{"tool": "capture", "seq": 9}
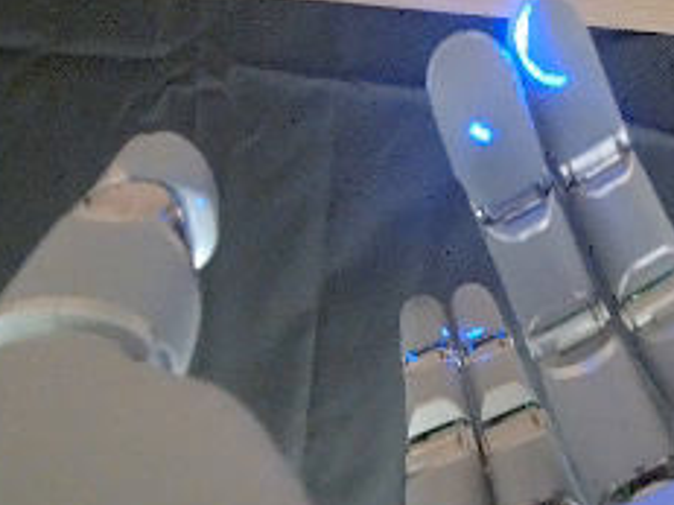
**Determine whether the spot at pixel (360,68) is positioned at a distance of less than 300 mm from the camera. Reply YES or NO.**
NO

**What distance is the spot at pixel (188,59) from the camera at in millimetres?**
575

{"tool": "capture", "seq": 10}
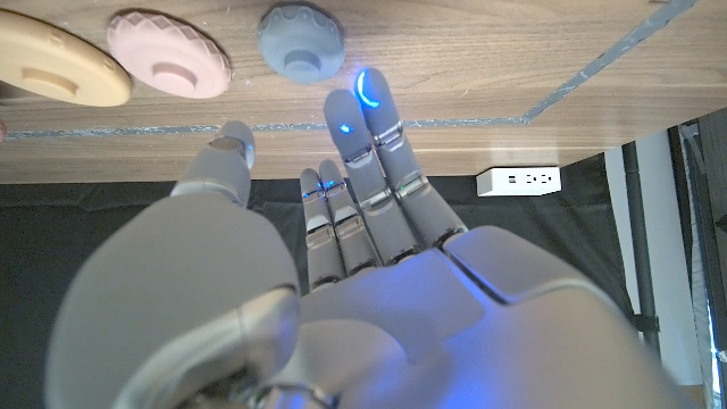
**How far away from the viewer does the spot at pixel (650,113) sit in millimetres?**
301

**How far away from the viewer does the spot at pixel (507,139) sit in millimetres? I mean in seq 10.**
373

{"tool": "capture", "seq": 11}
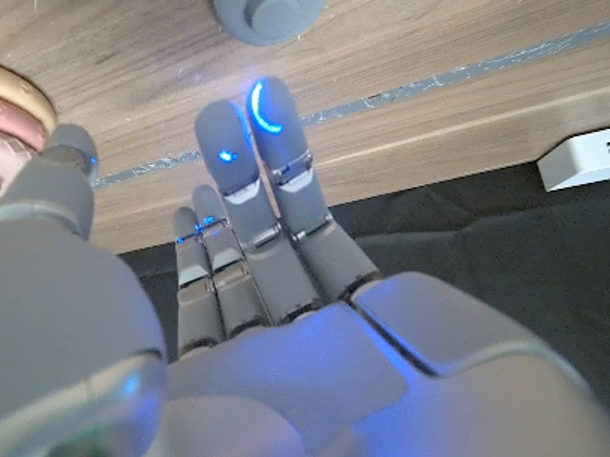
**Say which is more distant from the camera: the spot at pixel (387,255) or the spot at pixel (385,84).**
spot at pixel (387,255)

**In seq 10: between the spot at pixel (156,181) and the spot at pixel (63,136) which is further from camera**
spot at pixel (156,181)

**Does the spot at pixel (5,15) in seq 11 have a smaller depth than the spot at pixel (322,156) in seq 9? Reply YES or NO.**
YES

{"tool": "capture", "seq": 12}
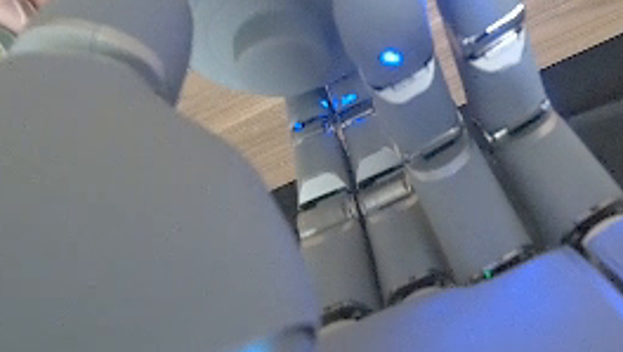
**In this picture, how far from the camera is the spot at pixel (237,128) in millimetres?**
474

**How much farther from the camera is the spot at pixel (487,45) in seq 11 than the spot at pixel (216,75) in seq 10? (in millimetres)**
86

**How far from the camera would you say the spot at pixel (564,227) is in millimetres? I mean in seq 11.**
531

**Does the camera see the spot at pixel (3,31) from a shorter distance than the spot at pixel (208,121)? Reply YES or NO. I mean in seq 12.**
YES

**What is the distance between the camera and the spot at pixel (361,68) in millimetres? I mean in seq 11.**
270

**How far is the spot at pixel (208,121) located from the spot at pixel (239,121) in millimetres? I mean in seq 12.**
25

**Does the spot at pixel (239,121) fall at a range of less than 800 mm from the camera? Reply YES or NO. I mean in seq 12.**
YES

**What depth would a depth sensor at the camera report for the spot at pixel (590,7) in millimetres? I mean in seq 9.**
459

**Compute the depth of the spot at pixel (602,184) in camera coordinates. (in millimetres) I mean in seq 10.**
511

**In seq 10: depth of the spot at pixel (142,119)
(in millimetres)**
302

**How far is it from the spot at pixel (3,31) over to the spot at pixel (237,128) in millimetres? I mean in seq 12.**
249

